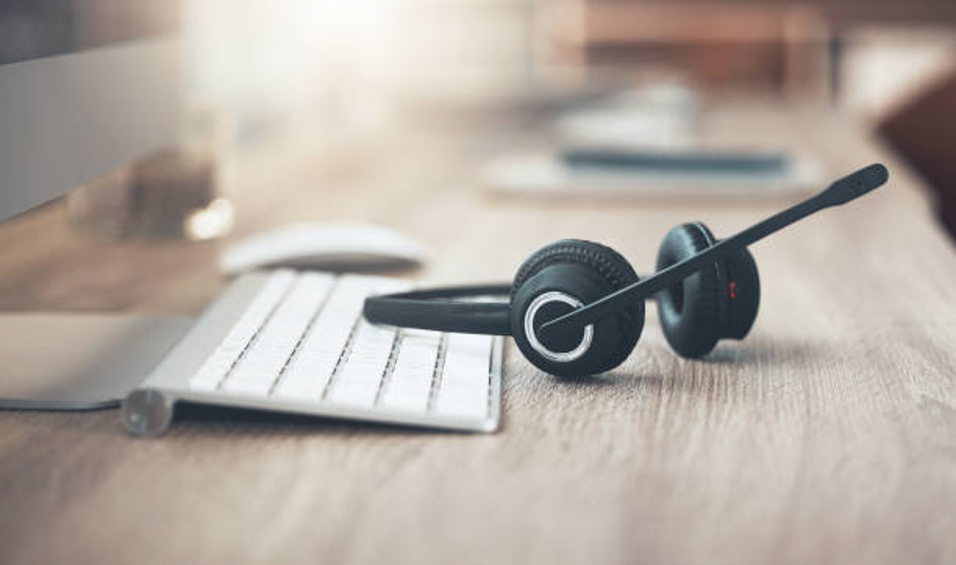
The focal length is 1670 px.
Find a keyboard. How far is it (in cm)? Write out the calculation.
Pixel: (321, 361)
Edges: (167, 355), (499, 367)
Span in pixels = √((499 - 167)² + (367 - 355)²) = 332 px
Physical span ≈ 13.0 cm
Distance from the camera = focal length · physical span / span in pixels = 1670 · 13.0 / 332 = 65.4 cm
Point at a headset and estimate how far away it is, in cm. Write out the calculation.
Pixel: (613, 295)
Edges: (369, 319), (884, 178)
Span in pixels = √((884 - 369)² + (319 - 178)²) = 534 px
Physical span ≈ 21.2 cm
Distance from the camera = focal length · physical span / span in pixels = 1670 · 21.2 / 534 = 66.3 cm
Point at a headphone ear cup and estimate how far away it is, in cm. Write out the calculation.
Pixel: (691, 294)
Edges: (686, 223), (694, 356)
Span in pixels = √((694 - 686)² + (356 - 223)²) = 133 px
Physical span ≈ 5.4 cm
Distance from the camera = focal length · physical span / span in pixels = 1670 · 5.4 / 133 = 67.8 cm
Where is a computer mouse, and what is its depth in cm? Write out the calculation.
Pixel: (324, 248)
Edges: (221, 255), (424, 247)
Span in pixels = √((424 - 221)² + (255 - 247)²) = 203 px
Physical span ≈ 10.7 cm
Distance from the camera = focal length · physical span / span in pixels = 1670 · 10.7 / 203 = 88.0 cm
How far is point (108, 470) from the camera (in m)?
0.59
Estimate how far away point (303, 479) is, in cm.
58.2
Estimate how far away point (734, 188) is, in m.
1.11
